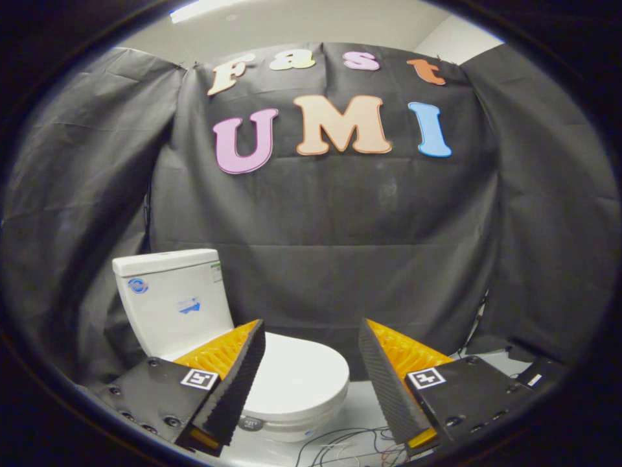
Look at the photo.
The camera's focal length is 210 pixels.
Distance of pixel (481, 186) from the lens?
Roughly 660 mm from the viewpoint.
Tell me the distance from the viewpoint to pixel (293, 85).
It's about 688 mm away.
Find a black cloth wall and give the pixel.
(326, 220)
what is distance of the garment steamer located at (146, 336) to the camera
I can't find the garment steamer in this picture.
